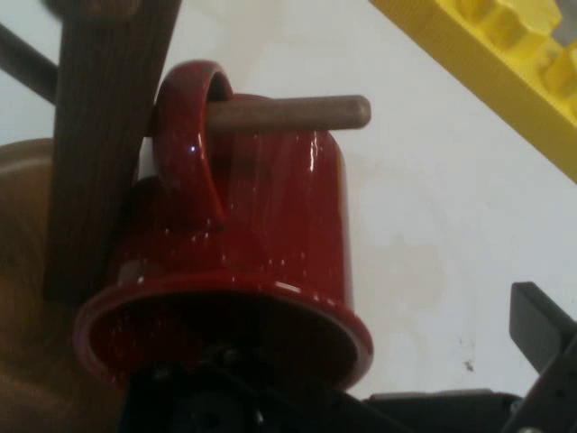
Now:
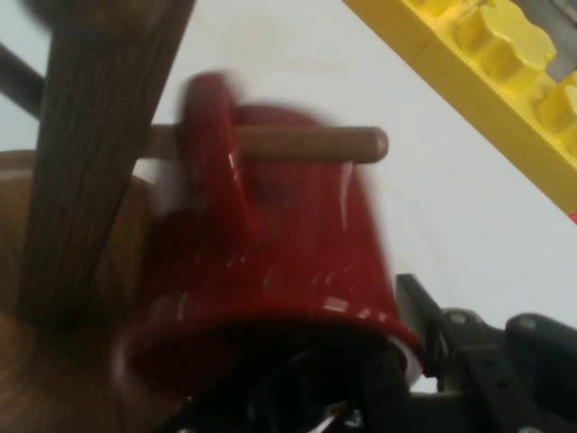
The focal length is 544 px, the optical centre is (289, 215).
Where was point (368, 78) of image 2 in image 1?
[370, 53]
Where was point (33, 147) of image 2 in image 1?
[51, 134]
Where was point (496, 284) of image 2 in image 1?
[504, 249]
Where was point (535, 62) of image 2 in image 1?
[541, 28]
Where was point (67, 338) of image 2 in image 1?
hidden
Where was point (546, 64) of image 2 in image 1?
[552, 29]
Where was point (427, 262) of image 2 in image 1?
[435, 231]
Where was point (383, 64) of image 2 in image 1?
[384, 38]
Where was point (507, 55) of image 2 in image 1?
[511, 23]
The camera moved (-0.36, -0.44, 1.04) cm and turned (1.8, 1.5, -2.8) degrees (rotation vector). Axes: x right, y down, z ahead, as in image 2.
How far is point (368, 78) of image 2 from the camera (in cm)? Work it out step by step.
Match in image 1: (370, 53)
Lens distortion: small
Without the rotation = (370, 53) rotated by (-1.8, -1.5, 2.8) degrees = (362, 76)
Parallax in x = 362 - 368 = -6 px, too small to triangulate
Depth by eye ~ 44.4 cm
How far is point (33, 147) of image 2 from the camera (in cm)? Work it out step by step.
Match in image 1: (51, 134)
Lens distortion: small
Without the rotation = (51, 134) rotated by (-1.8, -1.5, 2.8) degrees = (39, 139)
Parallax in y = 139 - 147 = -8 px, too small to triangulate
Depth by eye ~ 28.1 cm
